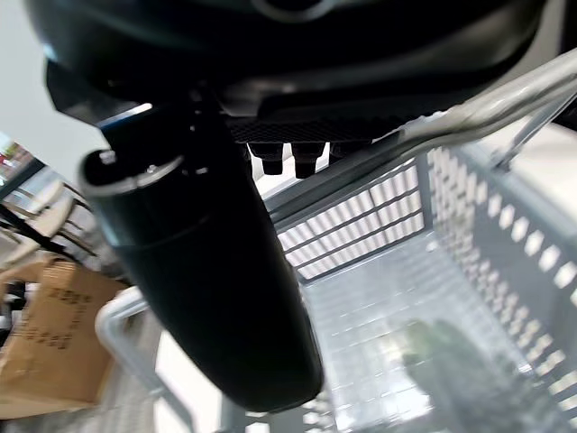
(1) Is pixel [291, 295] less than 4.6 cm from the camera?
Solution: no
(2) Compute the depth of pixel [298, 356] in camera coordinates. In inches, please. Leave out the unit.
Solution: 2.9
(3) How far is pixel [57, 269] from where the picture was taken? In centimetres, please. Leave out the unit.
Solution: 127.2
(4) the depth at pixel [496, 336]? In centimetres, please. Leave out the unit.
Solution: 29.0
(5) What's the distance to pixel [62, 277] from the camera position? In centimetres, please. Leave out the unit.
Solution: 125.6
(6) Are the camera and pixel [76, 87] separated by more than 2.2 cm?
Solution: yes
